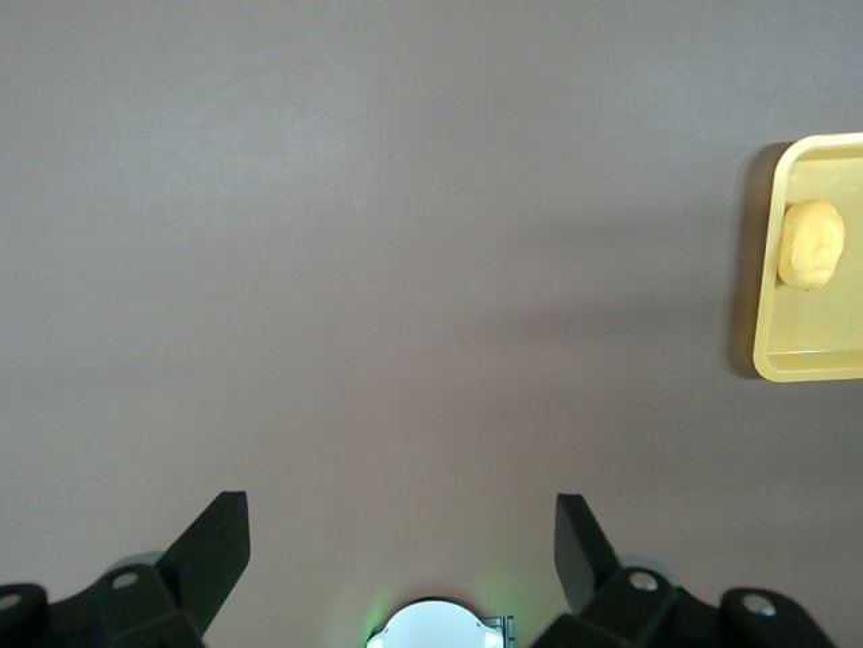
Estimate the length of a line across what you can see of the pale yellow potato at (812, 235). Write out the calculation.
True size: about 9.2 cm
Edge pixels: (807, 288), (816, 200)
Size in pixels = sqrt((816 - 807)^2 + (288 - 200)^2) = 88 px
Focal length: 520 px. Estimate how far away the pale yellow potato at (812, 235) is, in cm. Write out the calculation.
Depth = focal length * true size / size in pixels = 520 * 9.2 / 88 = 54.4 cm
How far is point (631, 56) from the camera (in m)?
0.51
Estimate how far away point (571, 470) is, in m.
0.62
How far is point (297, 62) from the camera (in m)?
0.52
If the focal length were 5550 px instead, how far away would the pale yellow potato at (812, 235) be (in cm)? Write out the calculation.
Depth = focal length * true size / size in pixels = 5550 * 9.2 / 88 = 580.2 cm
